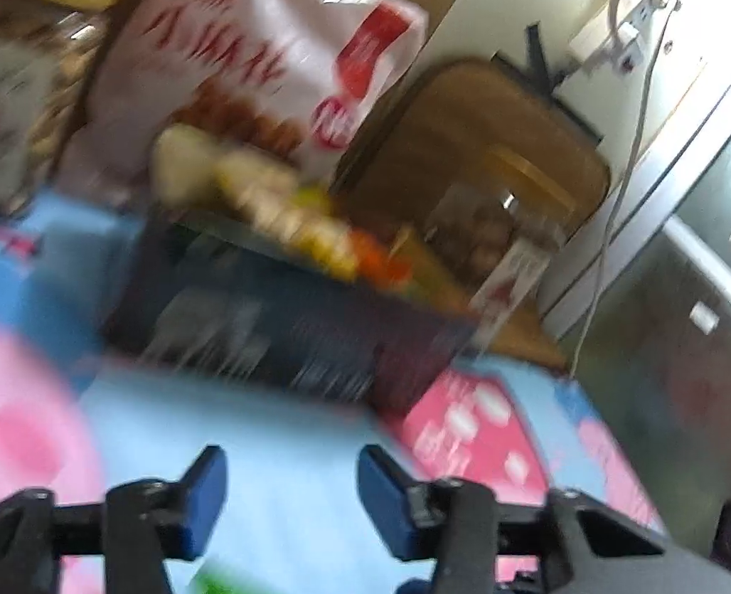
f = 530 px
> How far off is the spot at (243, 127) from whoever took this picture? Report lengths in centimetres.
about 34.1 centimetres
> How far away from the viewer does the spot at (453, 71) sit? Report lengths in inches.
about 18.3 inches
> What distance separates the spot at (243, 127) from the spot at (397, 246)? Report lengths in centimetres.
about 14.7 centimetres
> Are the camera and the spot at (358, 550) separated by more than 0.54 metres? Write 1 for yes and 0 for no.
0
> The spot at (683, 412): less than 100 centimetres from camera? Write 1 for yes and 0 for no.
1
